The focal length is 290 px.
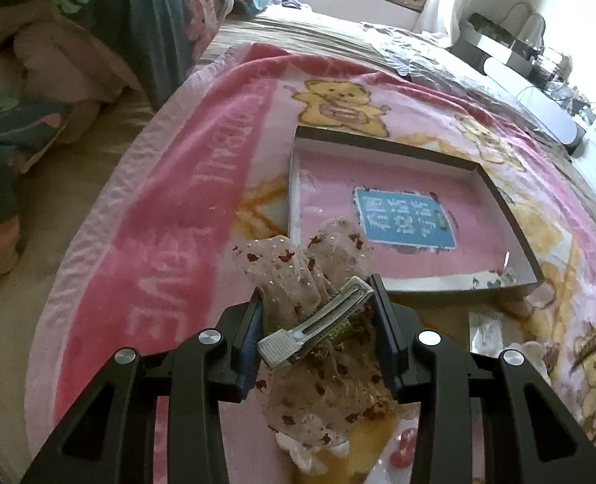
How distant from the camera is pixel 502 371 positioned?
0.057 meters

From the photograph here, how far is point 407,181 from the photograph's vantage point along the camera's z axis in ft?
1.221

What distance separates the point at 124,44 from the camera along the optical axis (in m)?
0.245

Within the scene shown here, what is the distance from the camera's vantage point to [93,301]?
0.648 ft

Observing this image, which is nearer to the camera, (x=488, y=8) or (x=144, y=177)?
(x=144, y=177)

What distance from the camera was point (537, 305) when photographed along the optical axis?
27.7cm

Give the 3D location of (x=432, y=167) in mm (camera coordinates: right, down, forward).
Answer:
(200, -109, 388)

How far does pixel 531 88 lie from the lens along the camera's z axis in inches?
51.50

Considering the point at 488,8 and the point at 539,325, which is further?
the point at 488,8

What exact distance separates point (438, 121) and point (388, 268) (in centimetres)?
44.4

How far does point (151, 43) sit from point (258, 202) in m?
0.256

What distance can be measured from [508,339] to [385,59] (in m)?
0.912

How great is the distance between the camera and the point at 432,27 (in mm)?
1980

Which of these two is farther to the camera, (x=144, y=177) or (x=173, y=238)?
(x=144, y=177)

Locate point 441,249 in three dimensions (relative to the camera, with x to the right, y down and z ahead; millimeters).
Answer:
(165, 11, 304)

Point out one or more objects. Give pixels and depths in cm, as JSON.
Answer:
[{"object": "bow clip", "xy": [314, 328], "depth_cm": 9.9}]

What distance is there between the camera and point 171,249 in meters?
0.251

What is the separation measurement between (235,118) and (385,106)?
315 millimetres
